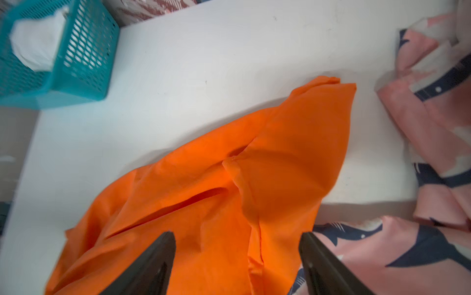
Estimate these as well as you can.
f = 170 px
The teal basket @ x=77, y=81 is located 42 cm from the end effector's fingertips.
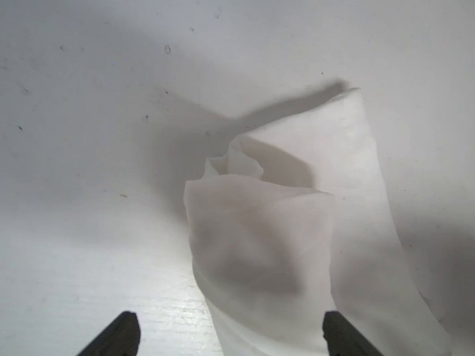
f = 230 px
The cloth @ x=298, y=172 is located 12 cm from the end effector's fingertips.
